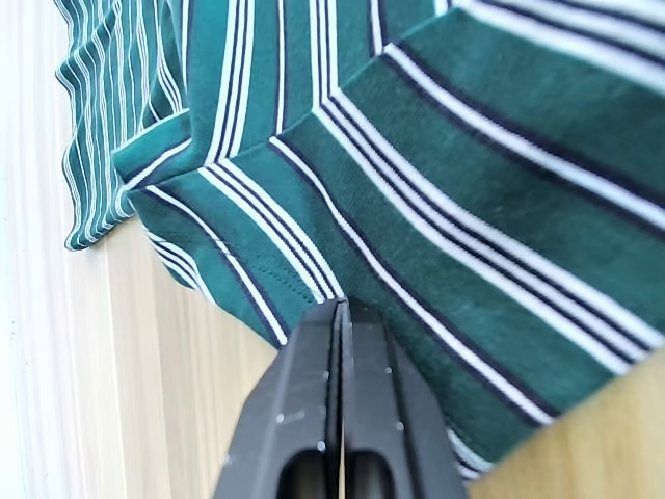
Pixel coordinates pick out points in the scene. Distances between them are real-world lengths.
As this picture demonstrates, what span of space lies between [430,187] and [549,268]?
1.34 inches

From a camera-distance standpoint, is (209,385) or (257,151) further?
(209,385)

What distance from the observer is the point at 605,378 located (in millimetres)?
71

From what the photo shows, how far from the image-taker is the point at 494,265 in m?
0.08

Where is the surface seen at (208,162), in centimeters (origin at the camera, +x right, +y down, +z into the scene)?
(-5.2, -4.3, 12.7)

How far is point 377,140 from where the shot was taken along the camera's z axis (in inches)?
3.46

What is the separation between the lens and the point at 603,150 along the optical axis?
6.5cm

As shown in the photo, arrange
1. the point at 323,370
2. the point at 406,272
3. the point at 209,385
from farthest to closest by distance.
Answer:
1. the point at 209,385
2. the point at 406,272
3. the point at 323,370

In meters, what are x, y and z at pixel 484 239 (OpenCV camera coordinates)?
(0.036, -0.008, 0.078)

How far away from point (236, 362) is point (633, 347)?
0.13 meters

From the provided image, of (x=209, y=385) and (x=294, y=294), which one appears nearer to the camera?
(x=294, y=294)

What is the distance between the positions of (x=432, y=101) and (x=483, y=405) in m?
0.08

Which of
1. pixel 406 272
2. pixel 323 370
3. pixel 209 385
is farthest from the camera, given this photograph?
pixel 209 385

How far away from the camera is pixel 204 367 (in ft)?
0.52

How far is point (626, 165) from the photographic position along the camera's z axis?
64 mm

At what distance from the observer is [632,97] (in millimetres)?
61

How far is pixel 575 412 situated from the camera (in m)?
0.07

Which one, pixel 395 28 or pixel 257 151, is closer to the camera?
pixel 395 28

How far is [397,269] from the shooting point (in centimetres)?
8.8

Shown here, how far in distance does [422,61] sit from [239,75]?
0.07 meters

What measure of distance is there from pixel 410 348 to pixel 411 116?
0.06 meters

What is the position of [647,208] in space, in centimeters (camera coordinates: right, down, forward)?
(6.4, -1.3, 6.5)

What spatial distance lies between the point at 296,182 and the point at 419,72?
0.05m
